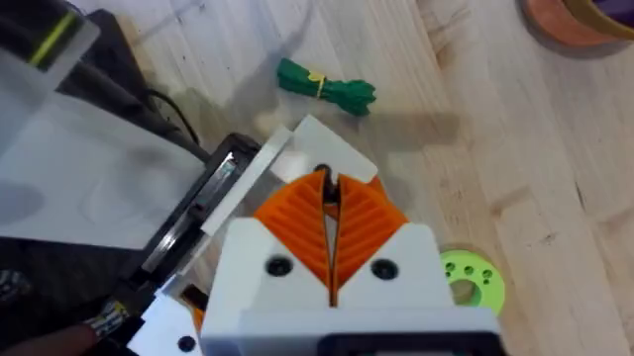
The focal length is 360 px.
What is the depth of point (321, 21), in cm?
36.5
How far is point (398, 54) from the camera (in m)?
0.36
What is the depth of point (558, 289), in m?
0.39
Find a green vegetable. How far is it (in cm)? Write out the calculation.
Pixel: (327, 84)
Endpoints: (276, 67), (372, 102)
Size in pixels = √((372 − 276)² + (102 − 67)²) = 102 px
True size ≈ 10.1 cm
Depth = focal length × true size ÷ size in pixels = 360 × 10.1 ÷ 102 = 35.6 cm
